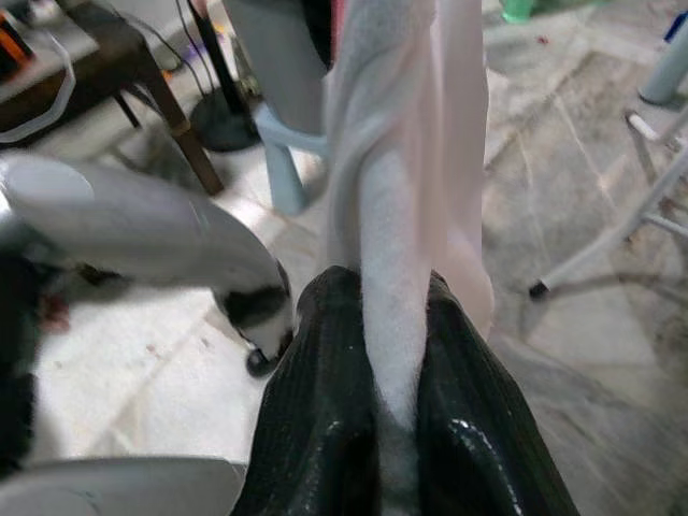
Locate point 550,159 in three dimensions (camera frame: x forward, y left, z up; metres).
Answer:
(1.080, -0.516, 0.237)

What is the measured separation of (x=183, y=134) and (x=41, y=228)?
718 mm

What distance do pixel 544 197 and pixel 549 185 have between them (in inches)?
1.58

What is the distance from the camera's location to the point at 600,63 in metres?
1.229

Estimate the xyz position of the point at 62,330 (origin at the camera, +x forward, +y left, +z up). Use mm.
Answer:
(1005, 660, -179)

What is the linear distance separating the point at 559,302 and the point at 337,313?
95.3 cm

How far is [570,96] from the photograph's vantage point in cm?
117.9

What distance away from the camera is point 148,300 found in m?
1.013

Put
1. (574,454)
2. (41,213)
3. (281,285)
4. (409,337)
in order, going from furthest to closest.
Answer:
(574,454) > (281,285) > (41,213) > (409,337)

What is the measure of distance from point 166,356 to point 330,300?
0.974 m

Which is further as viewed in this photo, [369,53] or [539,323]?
[539,323]

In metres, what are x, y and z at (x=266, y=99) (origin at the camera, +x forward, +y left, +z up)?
(0.803, 0.147, 0.288)

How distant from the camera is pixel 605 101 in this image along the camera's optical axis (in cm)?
115.5

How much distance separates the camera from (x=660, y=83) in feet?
3.569

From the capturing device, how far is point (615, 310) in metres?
0.882

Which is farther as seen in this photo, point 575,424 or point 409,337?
point 575,424

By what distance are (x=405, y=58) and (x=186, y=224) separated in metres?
0.360

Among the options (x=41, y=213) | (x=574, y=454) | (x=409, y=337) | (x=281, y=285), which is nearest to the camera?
(x=409, y=337)

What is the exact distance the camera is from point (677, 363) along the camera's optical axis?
83.4 cm

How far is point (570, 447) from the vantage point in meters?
0.805

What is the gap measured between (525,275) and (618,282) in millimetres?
188

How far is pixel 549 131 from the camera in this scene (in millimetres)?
1125
